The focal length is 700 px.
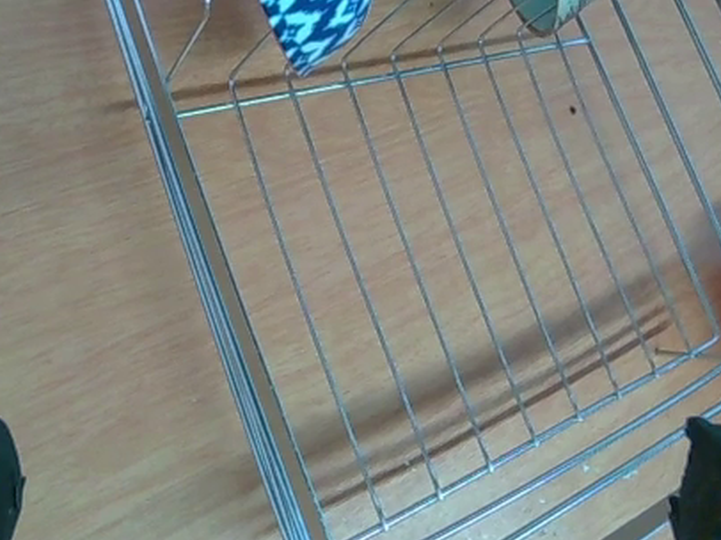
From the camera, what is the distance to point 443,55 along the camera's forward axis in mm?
399

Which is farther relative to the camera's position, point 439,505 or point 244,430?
point 439,505

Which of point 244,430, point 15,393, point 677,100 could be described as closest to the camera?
point 15,393

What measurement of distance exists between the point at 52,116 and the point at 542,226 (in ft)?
0.871

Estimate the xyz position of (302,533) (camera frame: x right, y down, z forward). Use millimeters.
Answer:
(-17, 77, 208)

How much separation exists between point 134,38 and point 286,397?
169mm

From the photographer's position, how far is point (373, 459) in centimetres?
32.7

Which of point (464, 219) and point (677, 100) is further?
point (677, 100)

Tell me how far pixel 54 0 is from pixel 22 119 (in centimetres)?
6.2

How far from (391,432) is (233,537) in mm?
85

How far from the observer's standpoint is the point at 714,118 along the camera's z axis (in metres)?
0.495

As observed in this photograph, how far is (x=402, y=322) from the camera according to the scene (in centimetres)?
34.9

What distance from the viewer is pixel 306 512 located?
19.9 cm

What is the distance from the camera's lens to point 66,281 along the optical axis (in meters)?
0.284

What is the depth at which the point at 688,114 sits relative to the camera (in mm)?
482

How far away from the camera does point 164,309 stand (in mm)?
300

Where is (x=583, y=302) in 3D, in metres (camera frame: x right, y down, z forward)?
(0.126, 0.018, 0.399)

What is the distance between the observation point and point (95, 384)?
11.08 inches

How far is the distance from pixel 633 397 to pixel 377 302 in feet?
0.543

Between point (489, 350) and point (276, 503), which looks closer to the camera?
point (276, 503)

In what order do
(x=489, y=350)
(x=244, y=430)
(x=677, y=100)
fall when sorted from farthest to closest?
(x=677, y=100)
(x=489, y=350)
(x=244, y=430)

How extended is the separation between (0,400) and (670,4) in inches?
19.81

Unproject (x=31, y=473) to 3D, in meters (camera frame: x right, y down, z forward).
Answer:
(-0.125, 0.077, 0.265)
